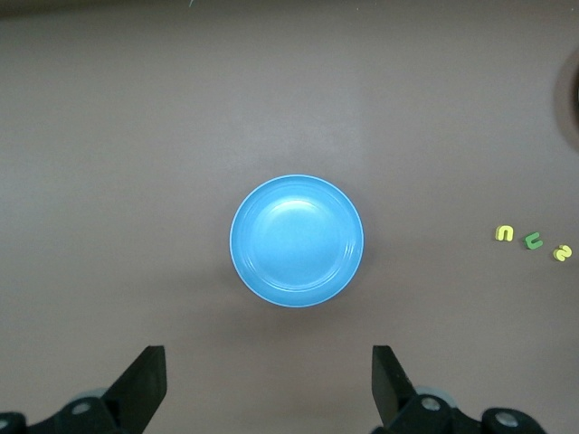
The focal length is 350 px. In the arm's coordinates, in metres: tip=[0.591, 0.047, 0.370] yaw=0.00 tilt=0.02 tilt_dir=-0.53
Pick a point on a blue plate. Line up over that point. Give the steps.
Blue plate: at (296, 237)
Spot straight below the gripper: (281, 237)
Error right in the picture ≈ 0.023 m
Error up in the picture ≈ 0.000 m
Picture right, in the arm's axes = (cos(yaw), sin(yaw)) = (cos(0.00), sin(0.00)) = (1.000, 0.000)
Picture up, in the arm's axes = (-sin(yaw), cos(yaw)) = (0.000, 1.000)
Move = error right * picture right + error up * picture up = 0.023 * (1.000, 0.000) + 0.000 * (0.000, 1.000) = (0.023, 0.000) m
Target = tip + move = (0.591, 0.047) + (0.023, 0.000) = (0.614, 0.047) m
Length of the move = sqrt(0.023^2 + 0.000^2) = 0.023 m
Already lined up (within 0.02 m)? 0.023 >= 0.02, so no
